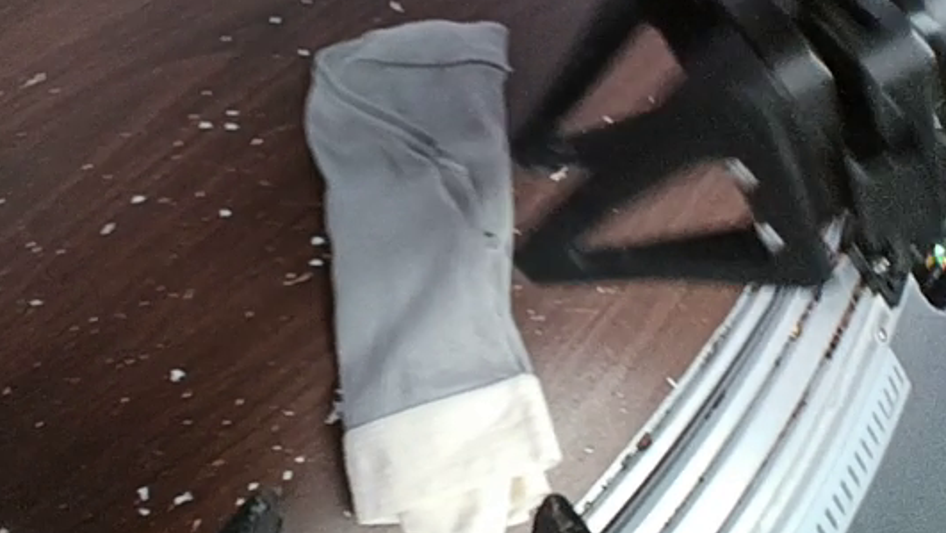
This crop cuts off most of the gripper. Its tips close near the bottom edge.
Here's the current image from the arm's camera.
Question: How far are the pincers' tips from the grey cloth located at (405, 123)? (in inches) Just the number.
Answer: 7.8

